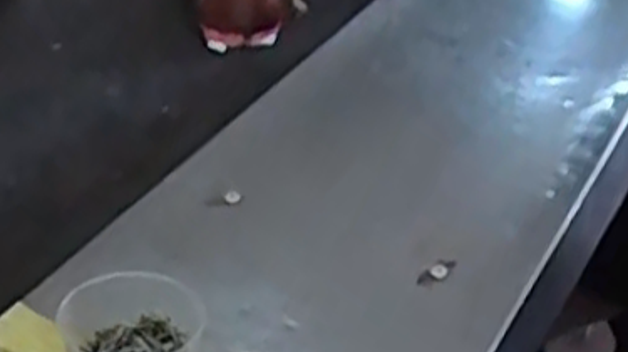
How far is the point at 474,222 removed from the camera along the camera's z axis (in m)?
0.671

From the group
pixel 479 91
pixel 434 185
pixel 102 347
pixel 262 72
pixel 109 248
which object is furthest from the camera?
pixel 262 72

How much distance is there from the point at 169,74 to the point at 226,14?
85mm

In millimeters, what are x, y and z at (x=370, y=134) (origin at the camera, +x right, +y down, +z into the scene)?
(38, -28, 733)

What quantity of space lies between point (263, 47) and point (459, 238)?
334mm

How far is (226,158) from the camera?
0.673 m

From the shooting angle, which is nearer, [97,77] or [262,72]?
[97,77]

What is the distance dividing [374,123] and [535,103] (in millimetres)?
133

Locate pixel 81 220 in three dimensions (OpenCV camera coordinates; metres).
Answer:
(-0.155, 0.030, 0.714)

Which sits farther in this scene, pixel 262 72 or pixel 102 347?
pixel 262 72

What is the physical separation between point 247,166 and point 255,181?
1.3 centimetres

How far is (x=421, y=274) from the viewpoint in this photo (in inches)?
24.08

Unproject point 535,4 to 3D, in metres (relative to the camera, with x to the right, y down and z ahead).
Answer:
(0.194, -0.151, 0.964)

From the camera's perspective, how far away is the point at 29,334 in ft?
1.764

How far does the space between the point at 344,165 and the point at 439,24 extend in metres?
0.230

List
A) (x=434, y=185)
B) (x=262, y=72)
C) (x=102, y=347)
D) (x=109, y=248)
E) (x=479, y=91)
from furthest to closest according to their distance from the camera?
(x=262, y=72)
(x=479, y=91)
(x=434, y=185)
(x=109, y=248)
(x=102, y=347)

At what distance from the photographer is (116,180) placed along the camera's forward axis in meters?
0.758

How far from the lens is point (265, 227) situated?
0.644m

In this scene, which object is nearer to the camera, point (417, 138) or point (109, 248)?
point (109, 248)

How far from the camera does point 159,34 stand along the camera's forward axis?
88.5 centimetres

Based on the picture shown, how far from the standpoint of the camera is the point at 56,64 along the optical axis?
0.841 m

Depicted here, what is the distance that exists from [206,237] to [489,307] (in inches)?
6.58

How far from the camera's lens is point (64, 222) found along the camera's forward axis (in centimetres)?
70.6
